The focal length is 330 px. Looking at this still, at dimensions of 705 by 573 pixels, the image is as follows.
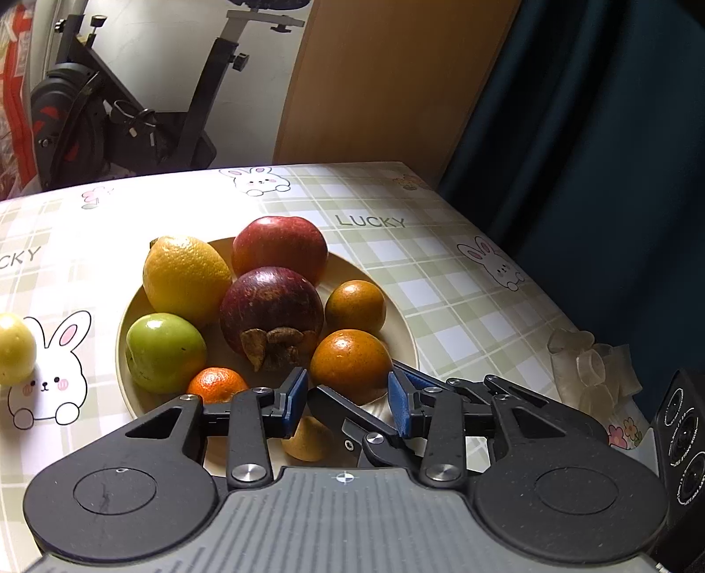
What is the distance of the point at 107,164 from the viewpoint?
83.6cm

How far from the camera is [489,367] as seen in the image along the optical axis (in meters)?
0.263

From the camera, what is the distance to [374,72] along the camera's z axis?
1.451ft

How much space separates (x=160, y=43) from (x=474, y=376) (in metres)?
1.334

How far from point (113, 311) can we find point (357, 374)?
0.182m

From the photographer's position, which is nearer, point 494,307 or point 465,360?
point 465,360

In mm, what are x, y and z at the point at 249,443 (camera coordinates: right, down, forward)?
(-24, 36, 73)

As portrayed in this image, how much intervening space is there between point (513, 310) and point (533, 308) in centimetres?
4.2

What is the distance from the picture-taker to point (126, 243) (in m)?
0.246

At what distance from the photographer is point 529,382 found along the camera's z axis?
26.3cm

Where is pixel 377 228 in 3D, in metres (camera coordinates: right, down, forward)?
(0.037, -0.077, 0.365)

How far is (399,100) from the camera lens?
0.477 meters

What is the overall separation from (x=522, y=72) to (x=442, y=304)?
0.431 metres

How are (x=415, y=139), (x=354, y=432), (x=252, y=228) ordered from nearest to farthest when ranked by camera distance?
(x=354, y=432)
(x=252, y=228)
(x=415, y=139)

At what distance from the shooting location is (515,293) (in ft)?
1.170

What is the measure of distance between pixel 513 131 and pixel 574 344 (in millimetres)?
360

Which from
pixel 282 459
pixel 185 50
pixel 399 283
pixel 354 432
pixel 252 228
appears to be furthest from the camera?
pixel 185 50

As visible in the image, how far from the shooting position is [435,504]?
0.051 m

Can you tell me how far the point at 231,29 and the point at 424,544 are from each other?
94.9cm

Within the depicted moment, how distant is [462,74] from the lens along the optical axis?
43.3 cm

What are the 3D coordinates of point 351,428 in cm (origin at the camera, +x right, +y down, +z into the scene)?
(0.3, 5.5, 13.2)

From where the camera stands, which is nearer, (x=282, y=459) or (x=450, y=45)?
(x=282, y=459)
